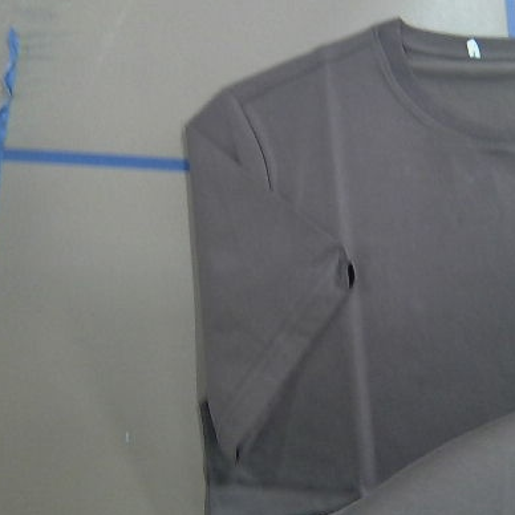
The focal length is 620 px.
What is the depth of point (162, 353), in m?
0.422
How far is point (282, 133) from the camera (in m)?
0.470
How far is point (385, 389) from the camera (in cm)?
43.0
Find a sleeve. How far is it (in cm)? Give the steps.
Pixel: (272, 272)
Edges: (196, 280), (347, 269)
Span in the image = √((347 - 196)² + (280 - 269)²) = 151 px
Actual span ≈ 10.8 cm
Depth = focal length · actual span / span in the image = 620 · 10.8 / 151 = 44.3 cm
